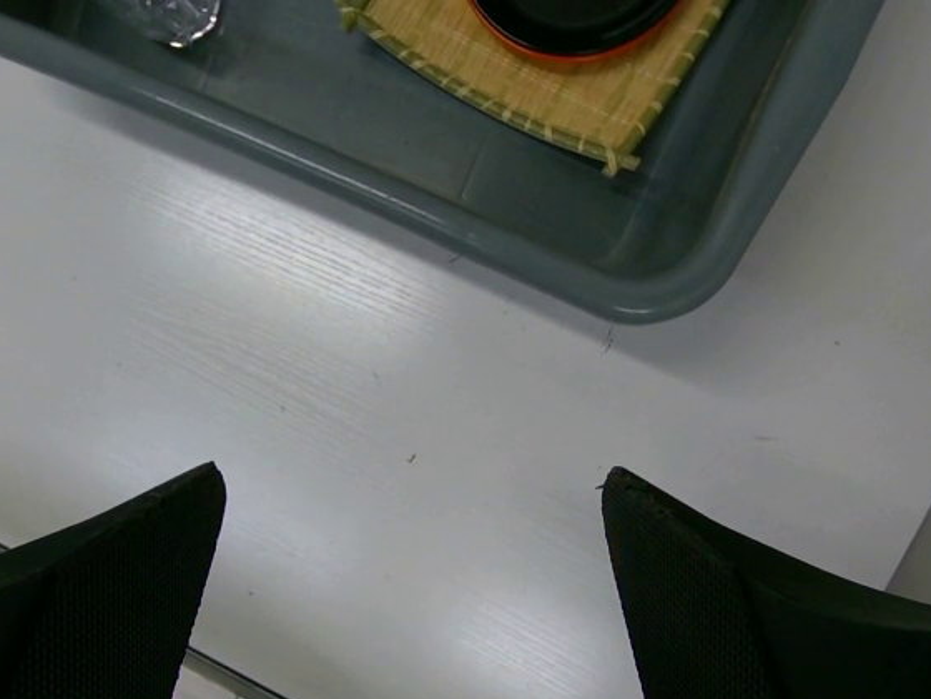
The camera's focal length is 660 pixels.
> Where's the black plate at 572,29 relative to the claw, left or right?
Right!
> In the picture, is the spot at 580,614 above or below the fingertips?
Below
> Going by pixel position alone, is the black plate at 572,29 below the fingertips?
No
